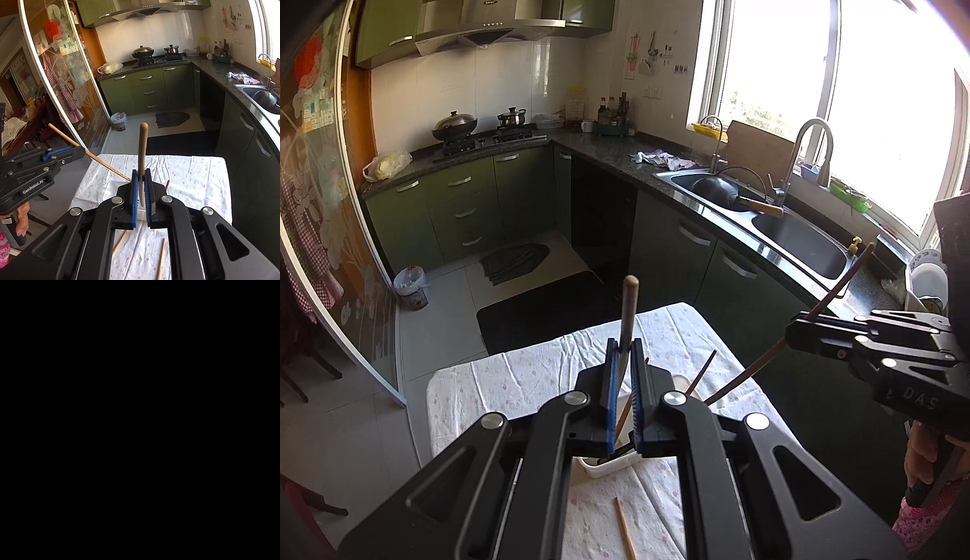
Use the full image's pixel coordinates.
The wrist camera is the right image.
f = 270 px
[request] Tell me by how much point (464, 358) is farther from the camera than the sink located at (794, 237). Roughly is fine.
[reply] 259 millimetres.
[request] How far away from the viewer does point (673, 481) sit? Roughly is fine.
[reply] 310 millimetres.
[request] Judging by depth only, is point (805, 258) nearer to the viewer than point (416, 139)? Yes or no?
[reply] Yes.
[request] How far would I have to move to get from the sink located at (794, 237) to point (805, 258) in a straight line? Roughly is fine.
[reply] 98 millimetres.
[request] which is deeper point (460, 332) or point (839, 213)
[reply] Point (460, 332).
